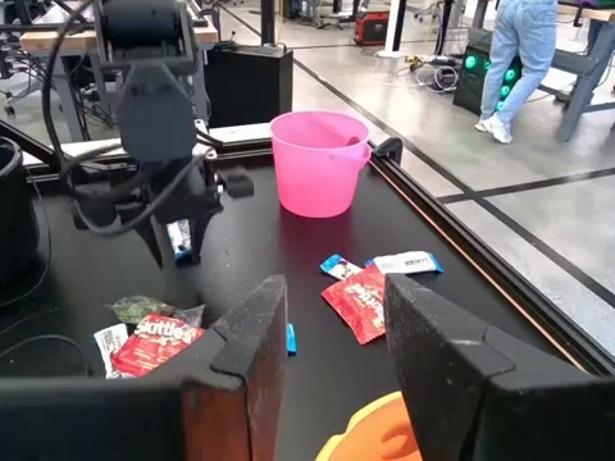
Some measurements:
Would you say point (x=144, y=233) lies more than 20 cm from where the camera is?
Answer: Yes
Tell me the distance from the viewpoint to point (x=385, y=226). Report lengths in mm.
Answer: It's roughly 606 mm from the lens.
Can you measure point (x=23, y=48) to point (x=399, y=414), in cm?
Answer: 227.5 cm
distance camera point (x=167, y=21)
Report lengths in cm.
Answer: It's about 34.9 cm away.
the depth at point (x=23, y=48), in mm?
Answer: That's 1821 mm.
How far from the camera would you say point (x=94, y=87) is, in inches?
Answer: I'd say 110.9 in.
